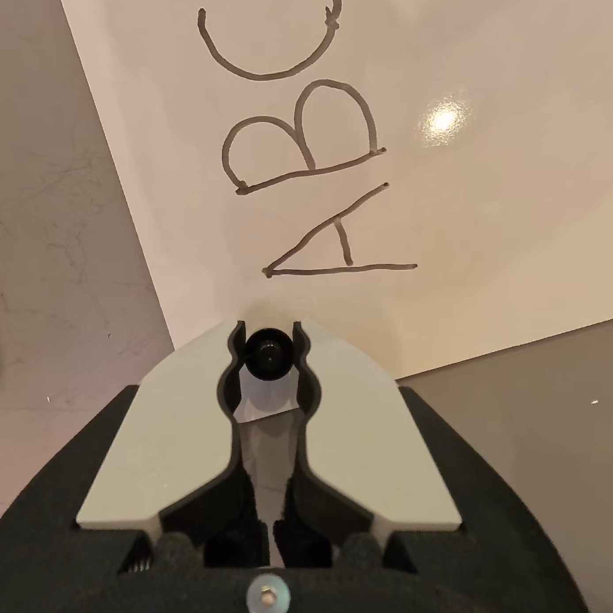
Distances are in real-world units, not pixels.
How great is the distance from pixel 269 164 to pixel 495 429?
15.1 cm

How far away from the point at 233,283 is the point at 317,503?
97 millimetres

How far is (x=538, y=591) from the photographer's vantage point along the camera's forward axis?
5.2 cm

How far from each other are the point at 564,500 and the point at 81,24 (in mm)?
284

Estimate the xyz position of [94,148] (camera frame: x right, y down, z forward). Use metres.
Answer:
(-0.080, -0.058, 0.134)

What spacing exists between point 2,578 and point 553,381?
20.1 cm

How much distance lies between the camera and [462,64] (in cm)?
15.7

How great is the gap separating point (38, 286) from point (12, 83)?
0.071 meters

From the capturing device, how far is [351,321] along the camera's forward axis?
0.154m

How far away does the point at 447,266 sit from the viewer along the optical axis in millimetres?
160

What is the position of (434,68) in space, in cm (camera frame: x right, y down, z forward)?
(4.7, -8.8, 15.5)

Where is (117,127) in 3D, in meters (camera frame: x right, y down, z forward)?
(-0.071, -0.065, 0.135)

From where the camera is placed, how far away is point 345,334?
15.3 cm

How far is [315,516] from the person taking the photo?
68 mm

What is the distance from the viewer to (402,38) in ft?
0.500

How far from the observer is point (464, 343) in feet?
0.534

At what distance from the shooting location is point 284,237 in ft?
0.484
